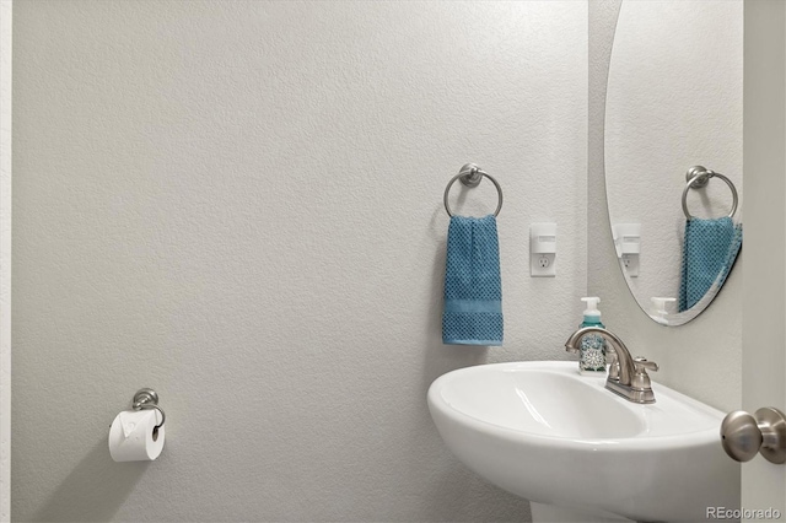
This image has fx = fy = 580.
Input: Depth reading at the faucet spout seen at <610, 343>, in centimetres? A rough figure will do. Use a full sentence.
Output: In camera coordinates, the faucet spout seen at <610, 343> has a depth of 124 cm.
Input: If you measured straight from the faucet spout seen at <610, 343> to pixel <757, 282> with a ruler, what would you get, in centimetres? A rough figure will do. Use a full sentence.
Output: The distance of the faucet spout seen at <610, 343> from pixel <757, 282> is about 55 cm.
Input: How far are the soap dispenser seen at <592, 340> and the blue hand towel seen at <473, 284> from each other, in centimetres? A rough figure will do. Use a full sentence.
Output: In the real scene, the soap dispenser seen at <592, 340> and the blue hand towel seen at <473, 284> are separated by 33 cm, point to point.
